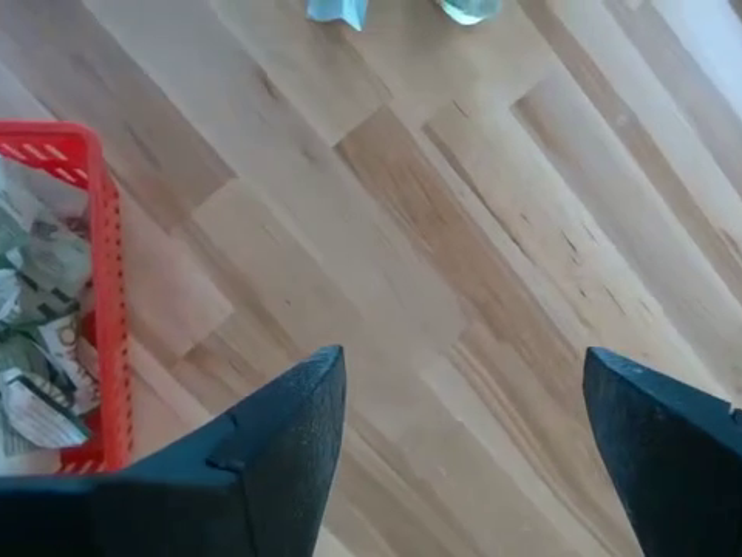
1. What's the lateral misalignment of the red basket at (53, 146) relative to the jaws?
The off-center distance of the red basket from the gripper centerline is 14.9 cm to the left.
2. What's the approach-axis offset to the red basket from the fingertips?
The gripper's remaining advance to be level with the red basket is 9.7 cm.
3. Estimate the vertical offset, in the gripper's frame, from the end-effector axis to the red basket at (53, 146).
For the arm to point straight at the red basket at (53, 146), its up/down shift in the end effector's frame is 3.7 cm up.
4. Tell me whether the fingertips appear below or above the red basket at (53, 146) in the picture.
In the picture, the fingertips are below the red basket at (53, 146).
